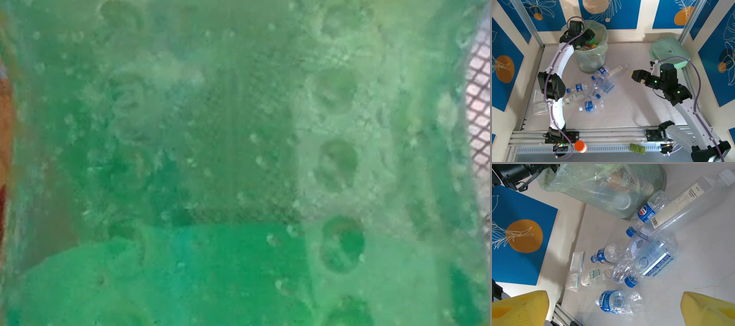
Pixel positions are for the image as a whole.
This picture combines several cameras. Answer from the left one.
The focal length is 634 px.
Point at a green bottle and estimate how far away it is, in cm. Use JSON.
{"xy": [243, 119], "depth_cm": 6.4}
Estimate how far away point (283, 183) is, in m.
0.06
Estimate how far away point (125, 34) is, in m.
0.07
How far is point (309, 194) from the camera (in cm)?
6.3
